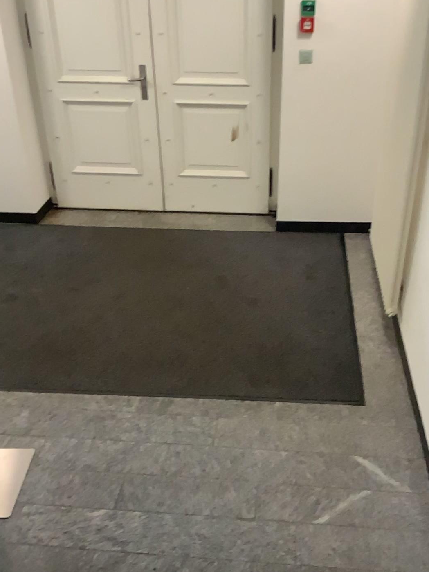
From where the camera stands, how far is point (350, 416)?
3.21m

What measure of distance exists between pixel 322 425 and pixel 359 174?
2294 millimetres

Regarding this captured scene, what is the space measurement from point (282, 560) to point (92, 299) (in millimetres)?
2215

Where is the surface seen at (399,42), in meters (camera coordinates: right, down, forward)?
(1.08, -1.42, 3.78)

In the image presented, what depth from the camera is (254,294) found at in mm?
4203

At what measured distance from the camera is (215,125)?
4960 millimetres

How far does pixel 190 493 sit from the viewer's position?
9.30 feet

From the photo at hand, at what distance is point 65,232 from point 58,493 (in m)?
2.54

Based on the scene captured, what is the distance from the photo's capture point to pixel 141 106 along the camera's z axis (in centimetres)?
494

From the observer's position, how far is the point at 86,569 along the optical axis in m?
2.52

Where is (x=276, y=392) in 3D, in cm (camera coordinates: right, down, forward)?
(32, 55, 338)

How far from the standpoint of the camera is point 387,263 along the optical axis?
390cm

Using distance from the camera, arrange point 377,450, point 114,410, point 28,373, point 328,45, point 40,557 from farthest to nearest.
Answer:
point 328,45
point 28,373
point 114,410
point 377,450
point 40,557

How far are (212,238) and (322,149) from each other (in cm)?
104

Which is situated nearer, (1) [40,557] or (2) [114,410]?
(1) [40,557]

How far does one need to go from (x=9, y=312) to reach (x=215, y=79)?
2.23m

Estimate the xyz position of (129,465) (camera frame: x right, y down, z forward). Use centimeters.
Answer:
(-39, 82, 298)

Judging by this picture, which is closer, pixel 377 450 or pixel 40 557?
pixel 40 557

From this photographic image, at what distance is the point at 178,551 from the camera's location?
2.58m

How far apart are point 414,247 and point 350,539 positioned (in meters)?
1.56

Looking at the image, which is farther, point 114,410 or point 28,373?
point 28,373

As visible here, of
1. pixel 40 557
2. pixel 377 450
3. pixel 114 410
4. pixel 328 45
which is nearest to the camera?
pixel 40 557

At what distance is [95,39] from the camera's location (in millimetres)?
4788
